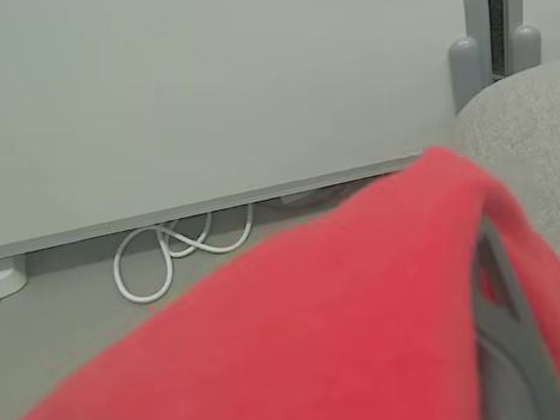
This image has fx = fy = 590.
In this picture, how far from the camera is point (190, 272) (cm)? 87.4 centimetres
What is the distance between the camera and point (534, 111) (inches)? 14.4 inches
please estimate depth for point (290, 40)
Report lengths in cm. 70.3 centimetres
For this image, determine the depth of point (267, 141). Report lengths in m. 0.795 metres
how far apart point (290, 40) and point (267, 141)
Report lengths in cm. 14.5 centimetres
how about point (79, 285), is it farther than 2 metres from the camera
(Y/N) N
